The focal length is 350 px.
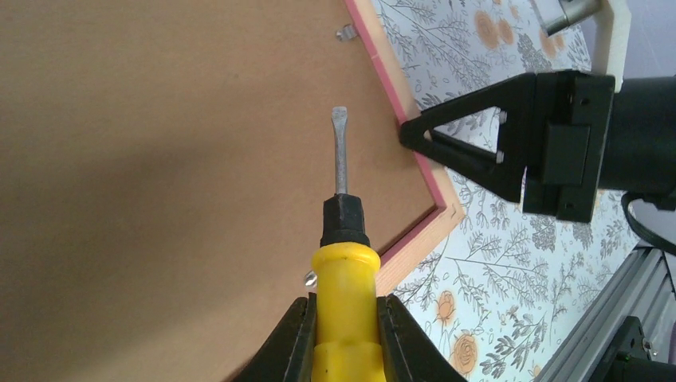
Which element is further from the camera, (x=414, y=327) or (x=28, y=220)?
(x=28, y=220)

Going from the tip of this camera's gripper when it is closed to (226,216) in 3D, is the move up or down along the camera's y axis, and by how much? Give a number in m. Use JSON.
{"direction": "up", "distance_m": 0.023}

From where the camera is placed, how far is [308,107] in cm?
19.4

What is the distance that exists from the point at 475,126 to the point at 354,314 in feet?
0.875

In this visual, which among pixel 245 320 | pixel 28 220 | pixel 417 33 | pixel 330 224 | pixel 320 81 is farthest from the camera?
pixel 417 33

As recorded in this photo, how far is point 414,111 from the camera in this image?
238 mm

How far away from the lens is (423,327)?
0.749ft

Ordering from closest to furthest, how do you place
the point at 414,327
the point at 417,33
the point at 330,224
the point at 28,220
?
the point at 414,327, the point at 330,224, the point at 28,220, the point at 417,33

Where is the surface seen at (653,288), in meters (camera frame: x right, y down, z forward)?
(0.460, 0.145, 0.500)

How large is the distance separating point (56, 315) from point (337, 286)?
0.360 feet

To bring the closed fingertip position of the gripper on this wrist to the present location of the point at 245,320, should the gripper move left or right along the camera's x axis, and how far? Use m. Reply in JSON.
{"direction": "left", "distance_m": 0.044}

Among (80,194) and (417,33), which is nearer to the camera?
(80,194)

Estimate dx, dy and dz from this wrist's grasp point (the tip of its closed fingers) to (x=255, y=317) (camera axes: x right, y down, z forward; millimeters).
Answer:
(-40, 24, 61)

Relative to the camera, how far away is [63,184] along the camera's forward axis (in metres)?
0.128

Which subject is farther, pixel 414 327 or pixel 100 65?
pixel 100 65

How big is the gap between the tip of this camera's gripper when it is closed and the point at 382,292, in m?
0.108

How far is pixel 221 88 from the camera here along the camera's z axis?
16.4 centimetres

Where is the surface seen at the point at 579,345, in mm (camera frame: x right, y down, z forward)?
(247, 160, 350)

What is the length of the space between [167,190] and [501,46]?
0.355 metres

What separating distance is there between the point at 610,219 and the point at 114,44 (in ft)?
1.861

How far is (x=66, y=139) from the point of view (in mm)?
129

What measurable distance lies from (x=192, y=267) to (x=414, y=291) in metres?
0.143

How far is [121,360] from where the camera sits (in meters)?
0.131

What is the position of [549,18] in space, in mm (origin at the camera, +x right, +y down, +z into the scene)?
(100, -82, 163)

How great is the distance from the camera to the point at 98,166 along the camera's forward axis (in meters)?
0.132

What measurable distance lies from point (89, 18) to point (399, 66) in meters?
0.177

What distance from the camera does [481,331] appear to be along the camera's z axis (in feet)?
0.863
